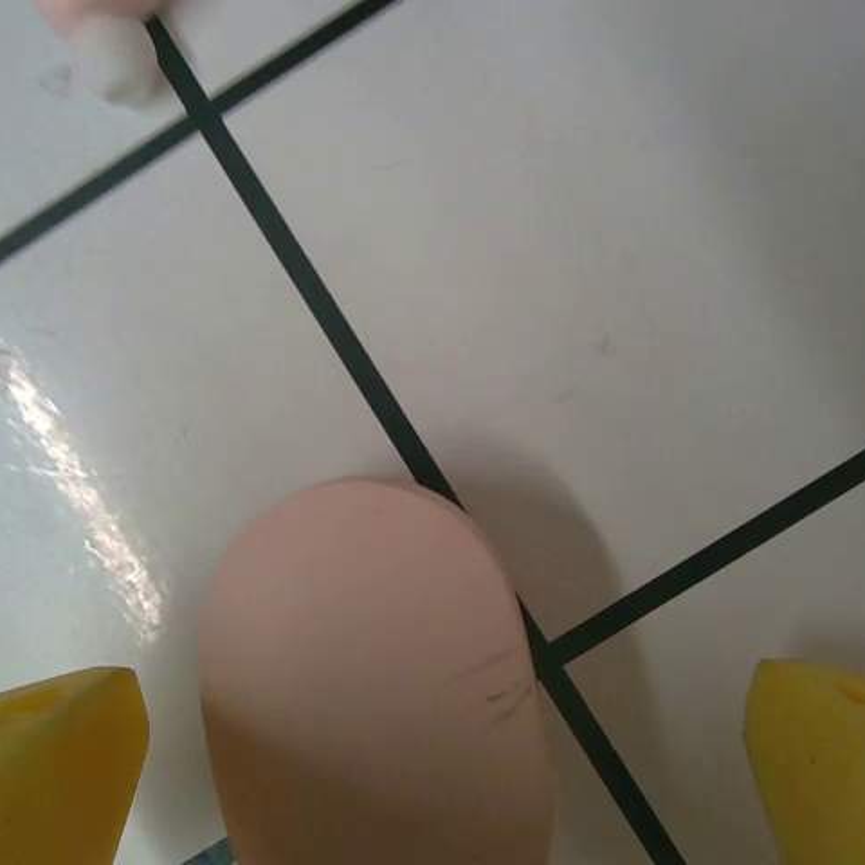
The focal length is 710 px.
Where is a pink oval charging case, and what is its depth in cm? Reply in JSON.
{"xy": [375, 694], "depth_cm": 8.6}
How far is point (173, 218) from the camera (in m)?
0.11
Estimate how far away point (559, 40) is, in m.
0.11
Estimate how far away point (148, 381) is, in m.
0.11
